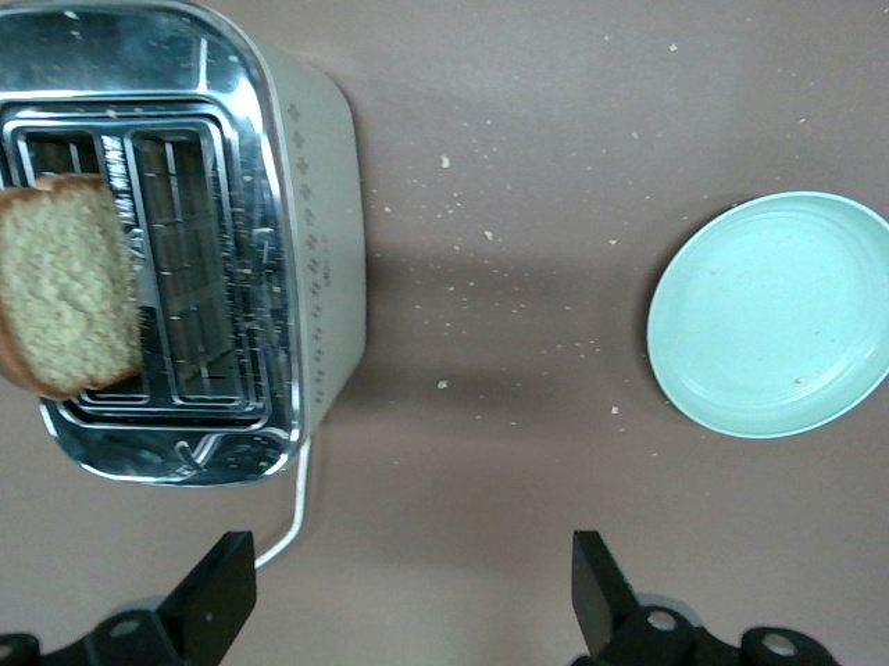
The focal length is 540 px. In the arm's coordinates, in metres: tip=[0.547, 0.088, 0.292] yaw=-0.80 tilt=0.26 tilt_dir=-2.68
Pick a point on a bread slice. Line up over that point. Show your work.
Bread slice: at (70, 308)
Going straight down, the gripper lands at: (464, 294)
Error right in the image ≈ -0.180 m
Error up in the image ≈ 0.046 m (measured in the arm's xy plane; from this camera angle, the point appears below the landing spot)
Image right, in the arm's axes = (cos(yaw), sin(yaw)) = (cos(-0.80), sin(-0.80)) = (0.697, -0.717)
Image up, in the arm's axes = (-sin(yaw), cos(yaw)) = (0.717, 0.697)
Move = error right × image right + error up × image up = -0.180 × (0.697, -0.717) + 0.046 × (0.717, 0.697) = (-0.092, 0.161) m
Goal = tip + move = (0.547, 0.088) + (-0.092, 0.161) = (0.455, 0.249) m
Length of the move = √((-0.092)² + 0.161²) = 0.185 m
Already lined up (within 0.02 m)? 0.185 ≥ 0.02, so no
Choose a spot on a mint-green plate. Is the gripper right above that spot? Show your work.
Mint-green plate: at (770, 312)
Going straight down, the gripper lands at: (464, 294)
Error right in the image ≈ 0.247 m
Error up in the image ≈ -0.015 m
Image right, in the arm's axes = (cos(yaw), sin(yaw)) = (cos(-0.80), sin(-0.80)) = (0.697, -0.717)
Image up, in the arm's axes = (-sin(yaw), cos(yaw)) = (0.717, 0.697)
Move = error right × image right + error up × image up = 0.247 × (0.697, -0.717) + (-0.015) × (0.717, 0.697) = (0.161, -0.188) m
Goal = tip + move = (0.547, 0.088) + (0.161, -0.188) = (0.708, -0.100) m
Length of the move = √(0.161² + (-0.188)²) = 0.248 m
Lined up (within 0.02 m)? 0.248 ≥ 0.02, so no
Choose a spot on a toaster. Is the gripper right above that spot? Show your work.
Toaster: at (217, 138)
Going straight down, the gripper lands at: (464, 294)
Error right in the image ≈ -0.101 m
Error up in the image ≈ 0.121 m
Image right, in the arm's axes = (cos(yaw), sin(yaw)) = (cos(-0.80), sin(-0.80)) = (0.697, -0.717)
Image up, in the arm's axes = (-sin(yaw), cos(yaw)) = (0.717, 0.697)
Move = error right × image right + error up × image up = -0.101 × (0.697, -0.717) + 0.121 × (0.717, 0.697) = (0.016, 0.157) m
Goal = tip + move = (0.547, 0.088) + (0.016, 0.157) = (0.563, 0.245) m
Length of the move = √(0.016² + 0.157²) = 0.158 m
Lined up (within 0.02 m)? 0.158 ≥ 0.02, so no
